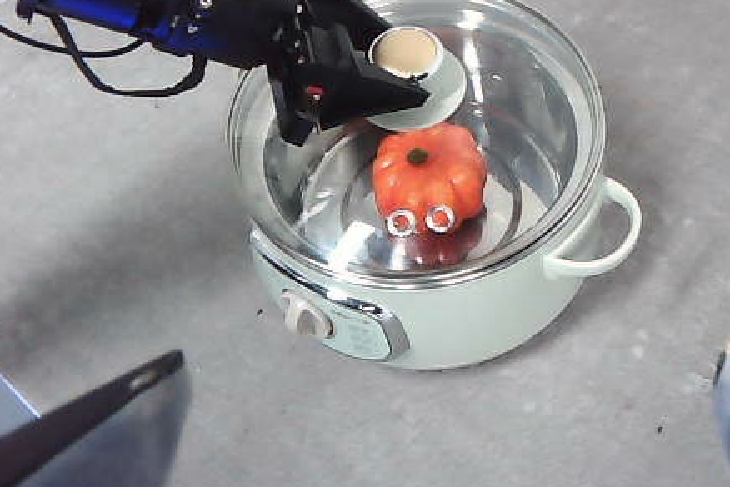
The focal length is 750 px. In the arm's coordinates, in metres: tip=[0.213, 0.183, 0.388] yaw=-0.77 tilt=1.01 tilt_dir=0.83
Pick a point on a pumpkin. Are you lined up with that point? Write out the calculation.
Pumpkin: at (427, 172)
Spot straight below the gripper: below the image
Offset right in the image: about -0.025 m
Offset up in the image: about 0.263 m
Image right, in the arm's axes = (cos(yaw), sin(yaw)) = (cos(-0.77), sin(-0.77)) = (0.718, -0.696)
Image up, in the arm's axes = (-sin(yaw), cos(yaw)) = (0.696, 0.718)
Move = offset right * image right + offset up * image up = -0.025 * (0.718, -0.696) + 0.263 * (0.696, 0.718) = (0.165, 0.206) m
Goal = tip + move = (0.213, 0.183) + (0.165, 0.206) = (0.378, 0.389) m
Length of the move = sqrt(0.165^2 + 0.206^2) = 0.264 m
Lined up (within 0.02 m)? 0.264 >= 0.02, so no
